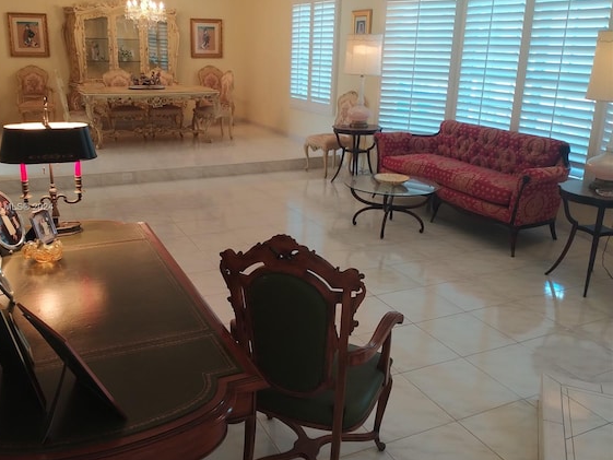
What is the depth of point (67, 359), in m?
1.178
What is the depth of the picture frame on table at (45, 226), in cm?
214.8
